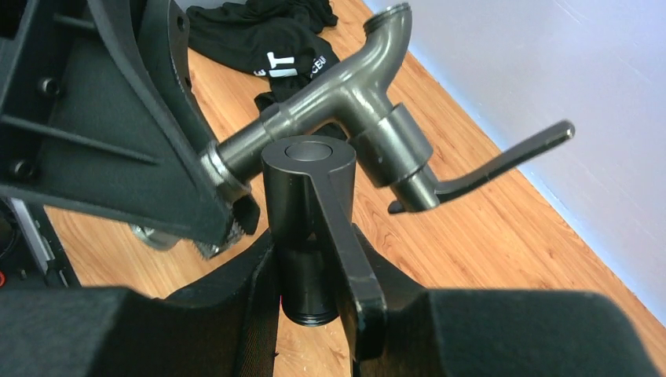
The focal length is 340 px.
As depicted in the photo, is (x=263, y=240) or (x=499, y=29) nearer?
(x=263, y=240)

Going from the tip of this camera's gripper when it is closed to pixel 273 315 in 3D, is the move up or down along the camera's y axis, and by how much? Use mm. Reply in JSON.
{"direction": "down", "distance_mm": 20}

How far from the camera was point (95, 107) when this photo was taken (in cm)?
12.1

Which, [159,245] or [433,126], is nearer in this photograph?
[159,245]

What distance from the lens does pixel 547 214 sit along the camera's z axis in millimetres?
631

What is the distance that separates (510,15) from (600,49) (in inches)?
5.87

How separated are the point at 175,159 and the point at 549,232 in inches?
26.61

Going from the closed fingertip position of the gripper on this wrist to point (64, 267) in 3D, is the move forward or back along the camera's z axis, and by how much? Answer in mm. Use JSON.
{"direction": "forward", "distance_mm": 242}

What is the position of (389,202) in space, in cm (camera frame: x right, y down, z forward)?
(9.6, 2.5, 55.0)

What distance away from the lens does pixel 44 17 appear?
112 mm

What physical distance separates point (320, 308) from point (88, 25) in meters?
0.127

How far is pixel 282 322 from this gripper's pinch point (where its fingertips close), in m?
0.321

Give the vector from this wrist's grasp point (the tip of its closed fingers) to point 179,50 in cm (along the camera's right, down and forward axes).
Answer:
(-6.8, -8.7, 1.7)

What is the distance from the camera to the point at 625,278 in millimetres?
604

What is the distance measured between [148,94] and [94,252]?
1.245ft

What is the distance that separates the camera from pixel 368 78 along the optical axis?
0.421ft

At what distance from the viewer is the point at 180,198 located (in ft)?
0.395

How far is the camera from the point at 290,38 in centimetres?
58.9

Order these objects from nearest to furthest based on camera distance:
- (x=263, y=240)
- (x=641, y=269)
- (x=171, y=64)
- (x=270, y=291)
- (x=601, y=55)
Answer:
(x=270, y=291) < (x=263, y=240) < (x=171, y=64) < (x=601, y=55) < (x=641, y=269)

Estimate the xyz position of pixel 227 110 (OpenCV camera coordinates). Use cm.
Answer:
(-16.7, -12.4, 54.9)

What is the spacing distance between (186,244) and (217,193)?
0.355 m

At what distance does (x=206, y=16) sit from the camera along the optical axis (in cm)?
59.1

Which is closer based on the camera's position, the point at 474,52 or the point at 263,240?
the point at 263,240

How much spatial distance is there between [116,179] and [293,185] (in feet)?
0.232

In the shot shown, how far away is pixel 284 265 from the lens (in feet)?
0.367

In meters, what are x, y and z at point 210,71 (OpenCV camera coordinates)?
(-0.205, -0.196, 0.575)

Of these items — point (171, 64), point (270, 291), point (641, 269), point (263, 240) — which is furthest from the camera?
point (641, 269)
